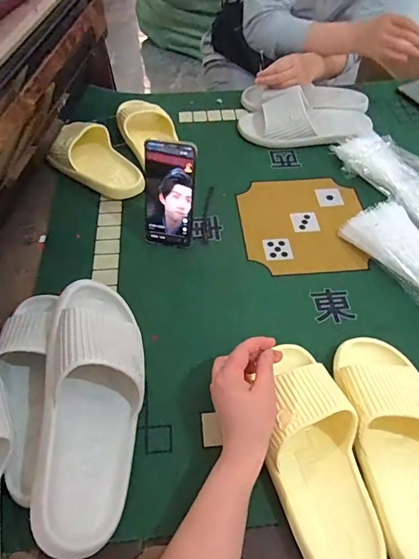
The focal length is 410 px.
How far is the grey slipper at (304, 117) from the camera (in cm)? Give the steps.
Edge pixels: (237, 124), (373, 124)
Actual size parallel to the image plane ≈ 27.3 cm
Apparent size = 373 − 237 = 136 px
Depth = focal length × actual size ÷ apparent size = 410 × 27.3 ÷ 136 = 82.3 cm
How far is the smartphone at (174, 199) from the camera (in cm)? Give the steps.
Edge pixels: (171, 142), (164, 244)
Actual size parallel to the image plane ≈ 15.5 cm
Apparent size = √((171 − 164)² + (244 − 142)²) = 102 px
Depth = focal length × actual size ÷ apparent size = 410 × 15.5 ÷ 102 = 62.3 cm
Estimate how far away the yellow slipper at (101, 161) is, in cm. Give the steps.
Edge pixels: (56, 137), (145, 187)
Actual size parallel to the image plane ≈ 18.4 cm
Apparent size = √((145 − 56)² + (187 − 137)²) = 102 px
Depth = focal length × actual size ÷ apparent size = 410 × 18.4 ÷ 102 = 74.0 cm
